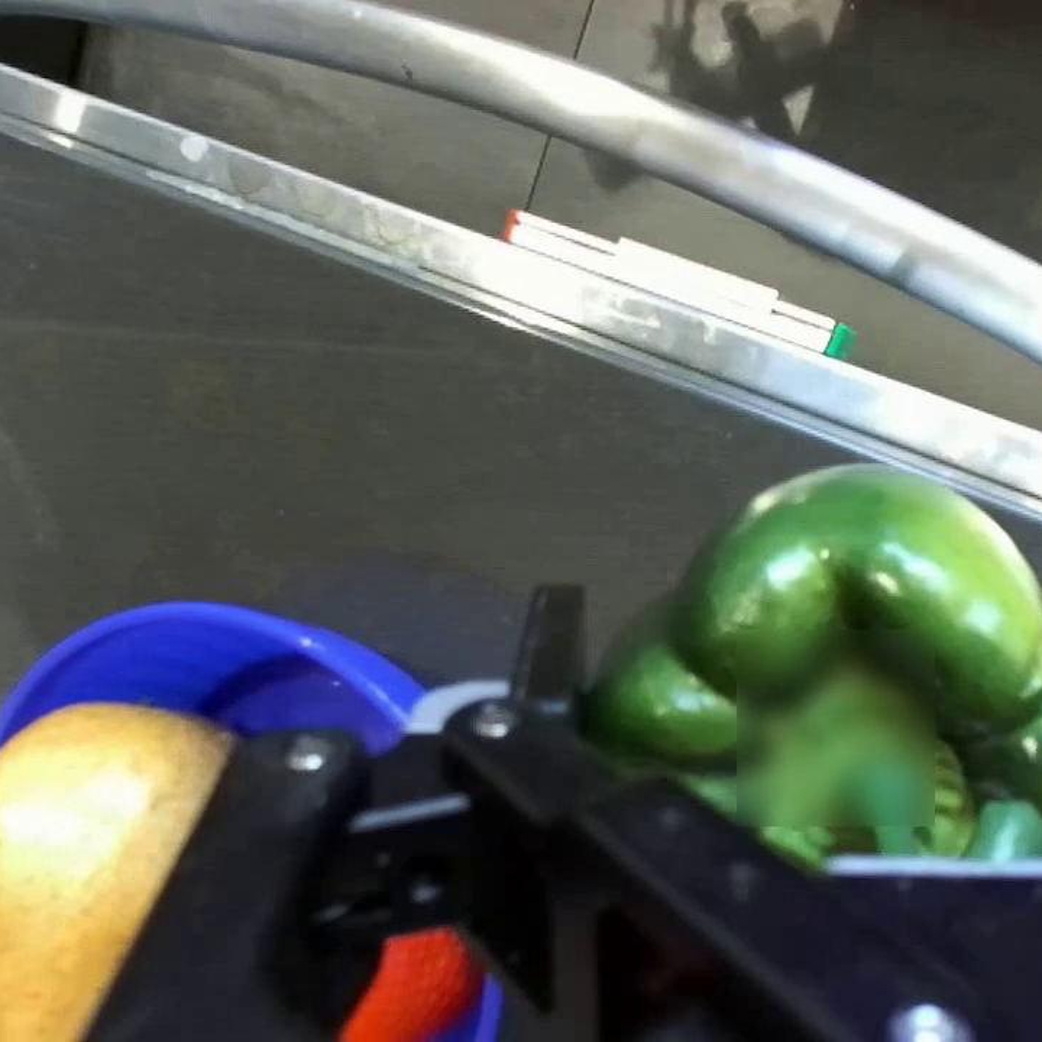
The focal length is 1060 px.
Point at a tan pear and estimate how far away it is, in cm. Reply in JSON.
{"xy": [75, 854], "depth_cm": 21.6}
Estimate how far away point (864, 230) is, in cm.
30.9
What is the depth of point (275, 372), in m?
0.263
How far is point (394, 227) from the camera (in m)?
0.295
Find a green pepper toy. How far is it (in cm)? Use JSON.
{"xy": [863, 565], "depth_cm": 13.8}
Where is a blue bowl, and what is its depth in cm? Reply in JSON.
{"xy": [191, 644], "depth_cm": 24.7}
